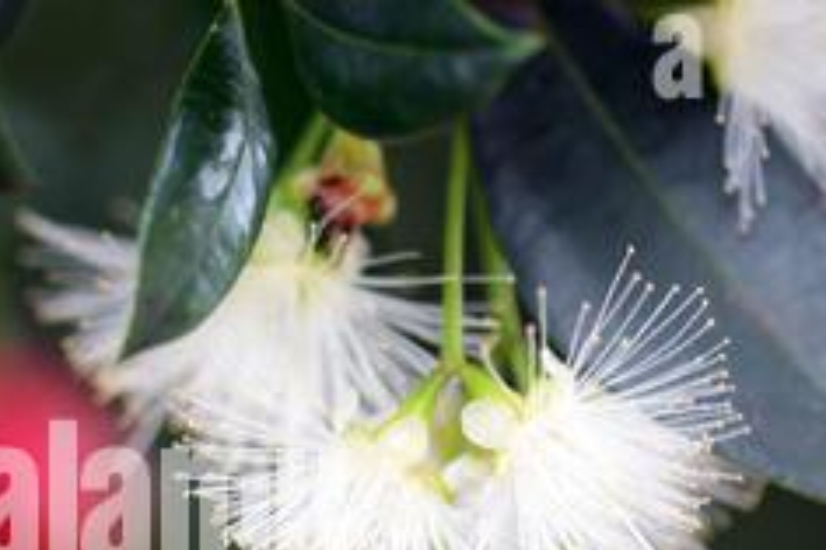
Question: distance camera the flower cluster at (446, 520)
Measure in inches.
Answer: 13.3

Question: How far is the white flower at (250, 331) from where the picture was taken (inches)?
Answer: 13.6

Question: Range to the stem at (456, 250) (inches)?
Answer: 13.5

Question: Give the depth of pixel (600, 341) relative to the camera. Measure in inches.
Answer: 13.4

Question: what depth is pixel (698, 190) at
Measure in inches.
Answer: 13.7

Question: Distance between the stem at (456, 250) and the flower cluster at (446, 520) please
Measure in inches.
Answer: 1.0

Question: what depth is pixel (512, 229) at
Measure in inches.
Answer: 13.6

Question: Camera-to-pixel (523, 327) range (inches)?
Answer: 13.7

